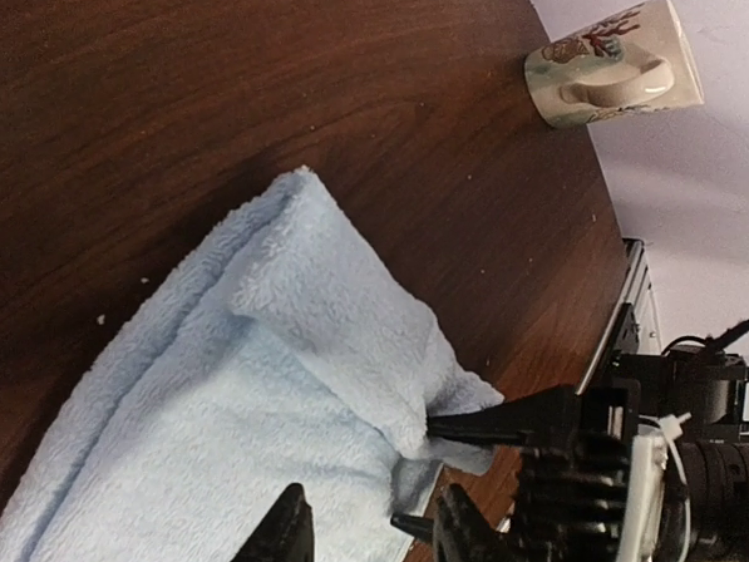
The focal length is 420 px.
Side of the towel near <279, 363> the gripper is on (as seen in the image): right
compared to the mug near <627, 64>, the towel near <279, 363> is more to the left in this shot.
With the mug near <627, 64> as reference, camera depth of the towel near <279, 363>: closer.
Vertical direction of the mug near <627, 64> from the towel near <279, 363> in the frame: up
